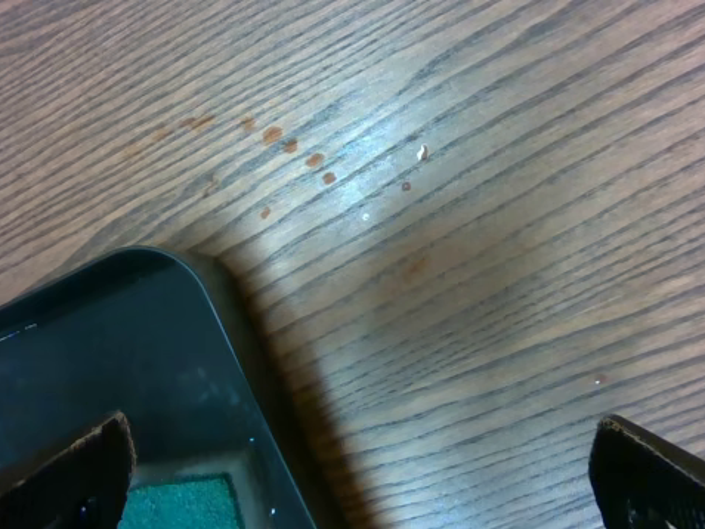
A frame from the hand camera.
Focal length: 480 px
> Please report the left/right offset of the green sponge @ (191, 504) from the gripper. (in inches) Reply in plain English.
The side offset from the fingertips to the green sponge @ (191, 504) works out to 2.6 inches to the left.
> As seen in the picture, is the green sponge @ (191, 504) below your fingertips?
Yes.
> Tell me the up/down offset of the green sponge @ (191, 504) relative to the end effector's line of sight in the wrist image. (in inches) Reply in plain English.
The gripper-frame vertical offset from the gripper line to the green sponge @ (191, 504) comes out to 3.5 inches down.
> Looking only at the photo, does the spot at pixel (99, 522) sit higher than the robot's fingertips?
No.
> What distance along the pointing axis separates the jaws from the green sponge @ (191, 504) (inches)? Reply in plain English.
The gripper's remaining advance to be level with the green sponge @ (191, 504) is 2.2 inches.
